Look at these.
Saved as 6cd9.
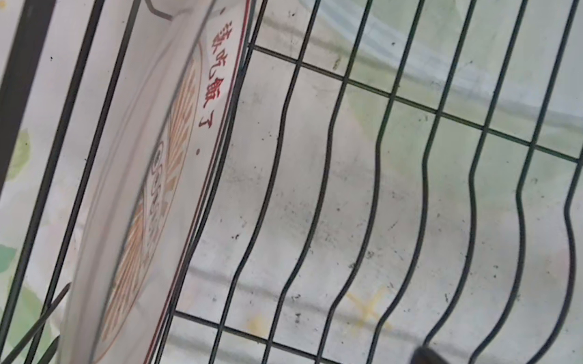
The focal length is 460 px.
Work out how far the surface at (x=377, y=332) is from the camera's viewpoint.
Around 285 mm
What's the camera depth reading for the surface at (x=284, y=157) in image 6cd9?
Around 259 mm
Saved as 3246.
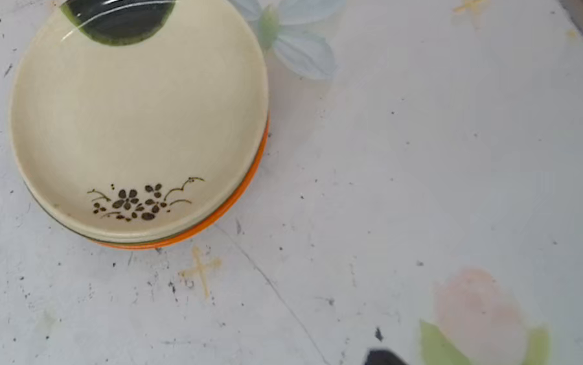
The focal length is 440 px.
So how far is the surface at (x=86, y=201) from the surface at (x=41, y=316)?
Around 74 mm
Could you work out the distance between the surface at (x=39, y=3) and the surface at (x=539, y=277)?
Around 344 mm
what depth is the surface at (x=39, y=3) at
Around 277 mm
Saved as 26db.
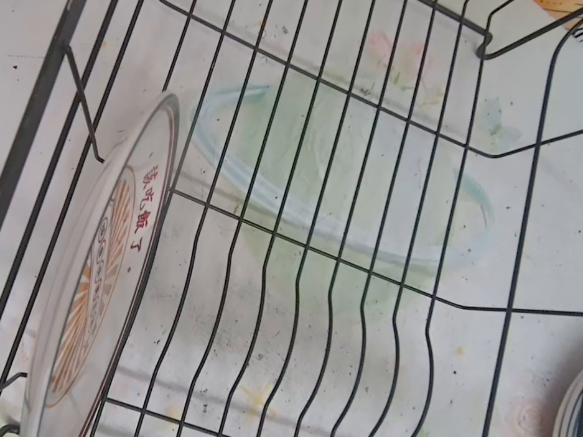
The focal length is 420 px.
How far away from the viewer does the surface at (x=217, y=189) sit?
Around 306 mm
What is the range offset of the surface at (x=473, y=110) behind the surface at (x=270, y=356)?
Around 115 mm
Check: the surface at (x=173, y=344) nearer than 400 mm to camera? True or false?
True
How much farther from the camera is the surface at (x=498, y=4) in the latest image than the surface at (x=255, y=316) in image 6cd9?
189 mm
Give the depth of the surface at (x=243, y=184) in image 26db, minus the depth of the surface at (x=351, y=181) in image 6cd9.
44 mm
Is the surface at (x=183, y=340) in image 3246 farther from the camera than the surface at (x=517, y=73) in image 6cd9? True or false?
False
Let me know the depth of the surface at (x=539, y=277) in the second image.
Around 281 mm
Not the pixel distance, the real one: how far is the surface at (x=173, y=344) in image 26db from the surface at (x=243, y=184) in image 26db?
Around 121 mm
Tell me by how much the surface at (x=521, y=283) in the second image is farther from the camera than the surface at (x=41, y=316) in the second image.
Around 43 mm
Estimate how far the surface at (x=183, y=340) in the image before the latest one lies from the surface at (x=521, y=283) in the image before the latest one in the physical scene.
Around 177 mm
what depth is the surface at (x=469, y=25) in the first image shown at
Around 276 mm
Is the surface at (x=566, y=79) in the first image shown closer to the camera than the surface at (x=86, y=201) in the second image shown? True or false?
False
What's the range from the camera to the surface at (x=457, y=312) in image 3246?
Around 271 mm
